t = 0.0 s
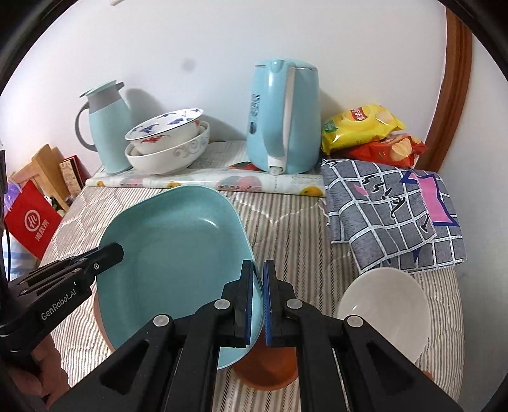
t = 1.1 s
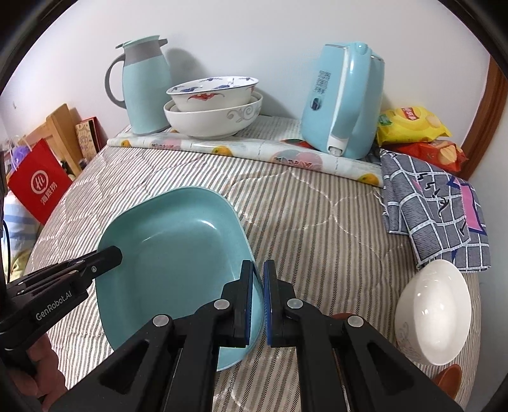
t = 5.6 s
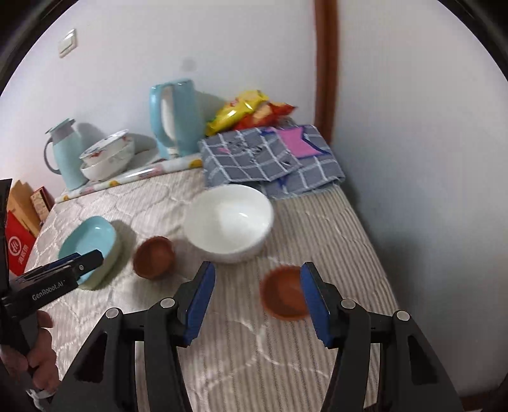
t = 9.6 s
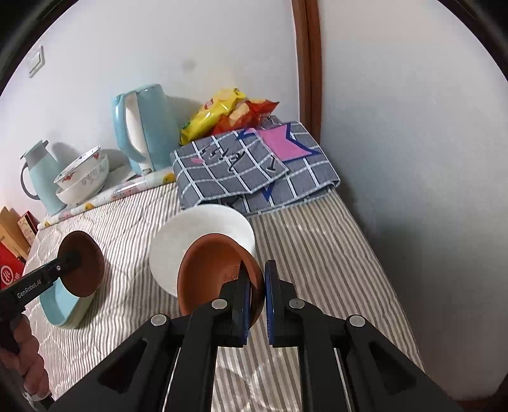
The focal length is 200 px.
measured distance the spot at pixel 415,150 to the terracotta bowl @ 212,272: 32.8 centimetres
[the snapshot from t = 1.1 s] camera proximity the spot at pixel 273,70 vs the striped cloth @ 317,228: the striped cloth @ 317,228
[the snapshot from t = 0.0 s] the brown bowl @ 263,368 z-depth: 16.3 centimetres
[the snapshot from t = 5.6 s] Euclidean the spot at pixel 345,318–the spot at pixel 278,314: 14.6 centimetres
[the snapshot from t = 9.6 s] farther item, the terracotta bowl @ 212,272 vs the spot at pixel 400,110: the spot at pixel 400,110
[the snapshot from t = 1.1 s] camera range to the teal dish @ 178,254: 15.4 centimetres
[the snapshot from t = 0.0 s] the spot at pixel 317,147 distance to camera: 33.7 centimetres
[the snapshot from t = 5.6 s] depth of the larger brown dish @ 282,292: 22.5 centimetres
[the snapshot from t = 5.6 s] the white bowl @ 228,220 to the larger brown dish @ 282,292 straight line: 13.6 centimetres
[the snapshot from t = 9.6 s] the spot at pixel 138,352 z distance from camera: 4.9 centimetres
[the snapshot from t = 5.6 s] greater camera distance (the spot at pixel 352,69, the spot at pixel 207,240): the spot at pixel 352,69
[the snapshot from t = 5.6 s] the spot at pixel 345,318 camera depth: 6.7 centimetres
